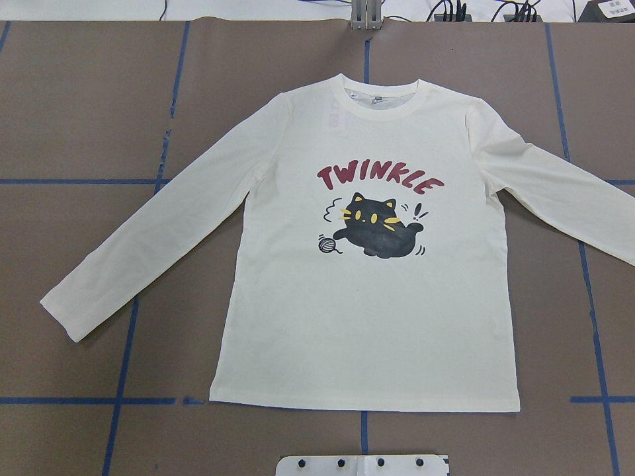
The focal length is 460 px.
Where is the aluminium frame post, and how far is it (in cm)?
(366, 14), 99.0 cm
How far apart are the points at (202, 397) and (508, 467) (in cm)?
50.3
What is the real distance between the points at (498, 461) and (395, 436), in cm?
16.5
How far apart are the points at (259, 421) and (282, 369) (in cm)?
8.6
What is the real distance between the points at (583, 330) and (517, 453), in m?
0.235
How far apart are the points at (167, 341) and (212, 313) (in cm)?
8.6
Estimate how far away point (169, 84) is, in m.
0.975
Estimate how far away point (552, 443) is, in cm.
73.7
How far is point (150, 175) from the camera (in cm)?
89.8
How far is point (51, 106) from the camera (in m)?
0.946
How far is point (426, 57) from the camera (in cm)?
101.1
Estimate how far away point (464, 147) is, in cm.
92.8
